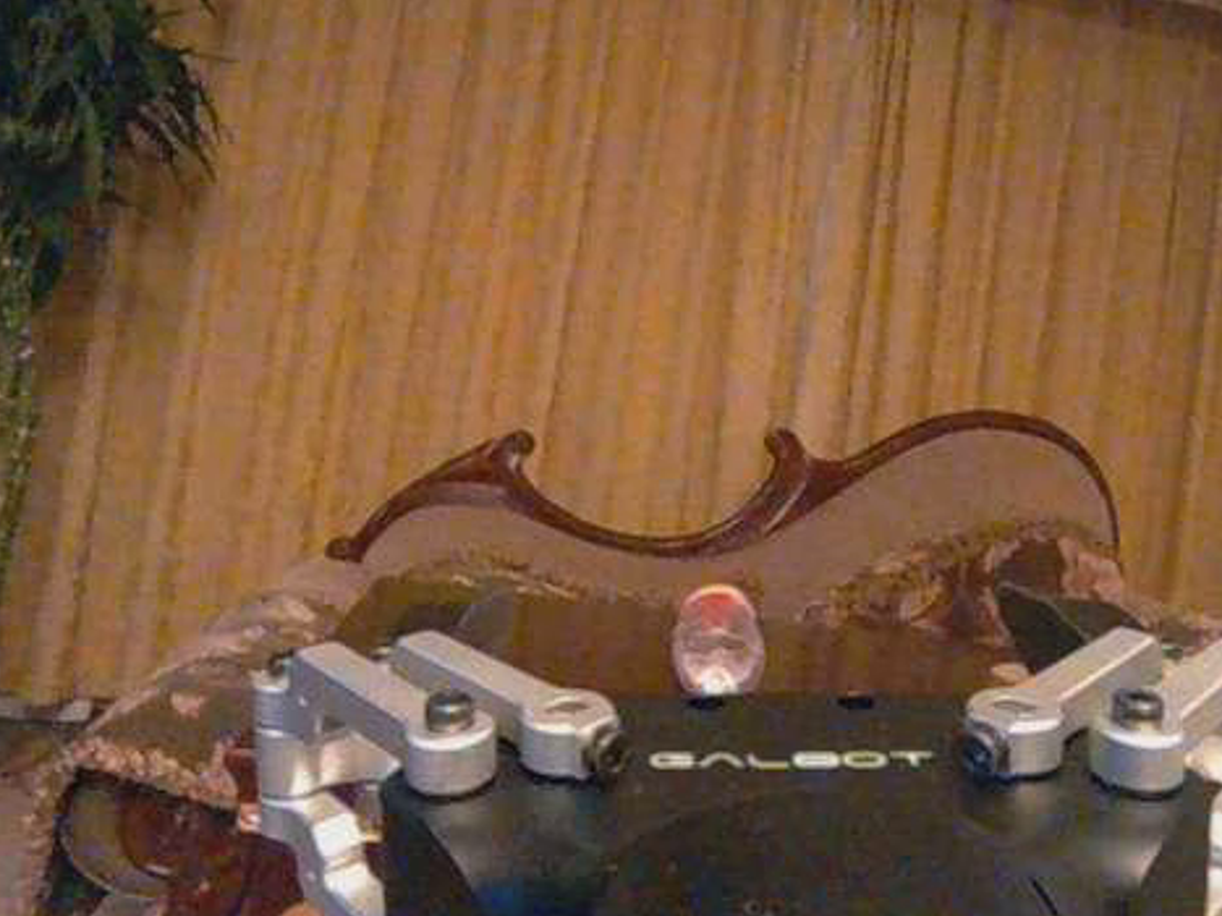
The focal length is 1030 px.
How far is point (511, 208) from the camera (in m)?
2.64
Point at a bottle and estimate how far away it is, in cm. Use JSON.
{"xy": [718, 642], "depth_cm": 71.6}
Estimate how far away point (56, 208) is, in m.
1.84
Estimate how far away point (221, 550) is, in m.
2.53
